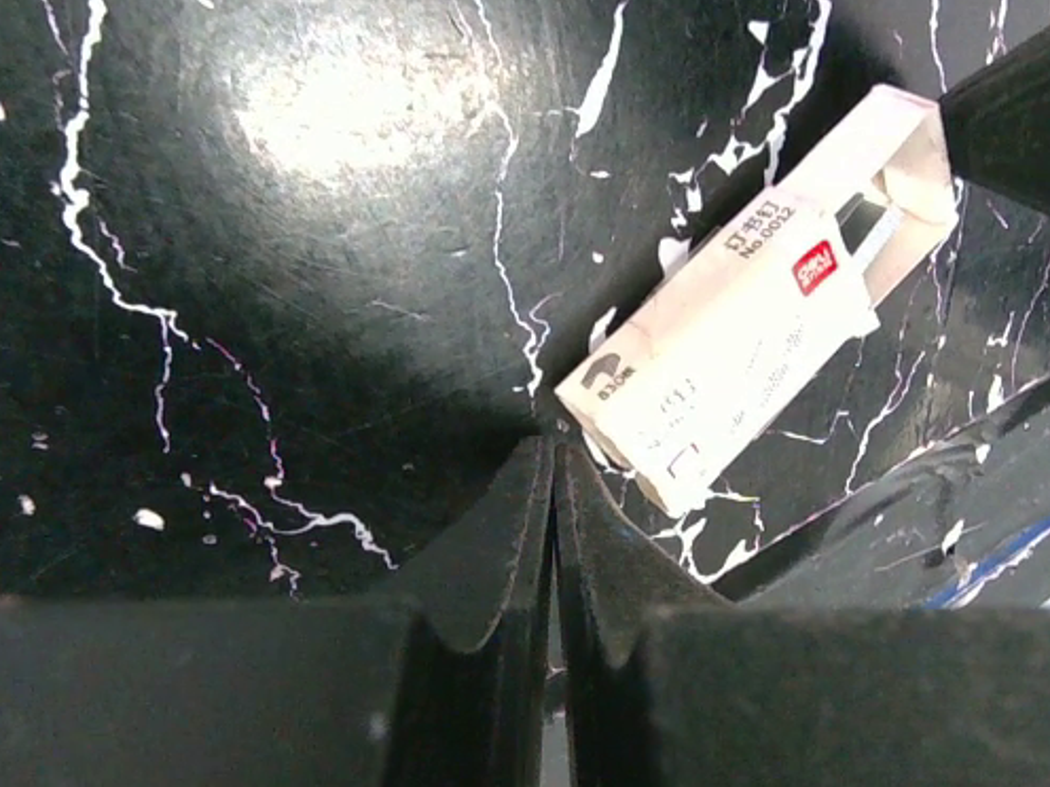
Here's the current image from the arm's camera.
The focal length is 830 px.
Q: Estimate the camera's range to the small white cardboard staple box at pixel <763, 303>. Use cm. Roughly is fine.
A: 14 cm
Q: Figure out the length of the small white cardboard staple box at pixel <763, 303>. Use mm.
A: 83 mm
